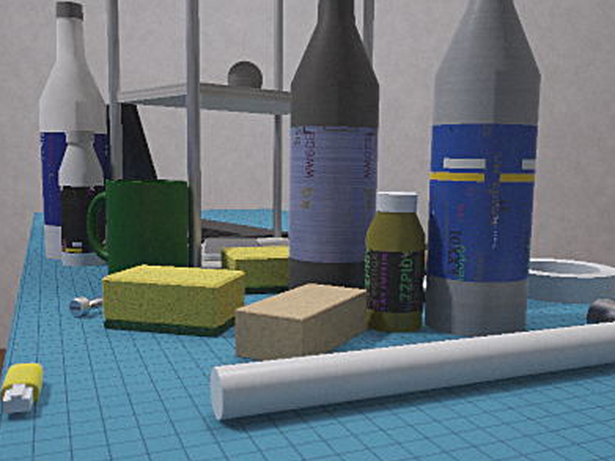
> Identify the one closer to the camera: the sponge near (173, 299) or pixel (412, 93).
the sponge near (173, 299)
> Quick check: how far is pixel (483, 57) from the bottle near (483, 150)?
6.3 centimeters
> How far does the camera sit from the mug near (142, 224)?
58.2 centimeters
> Judging by depth only, is the hammer near (482, 361) nearer to the viewer than pixel (246, 326)?
yes
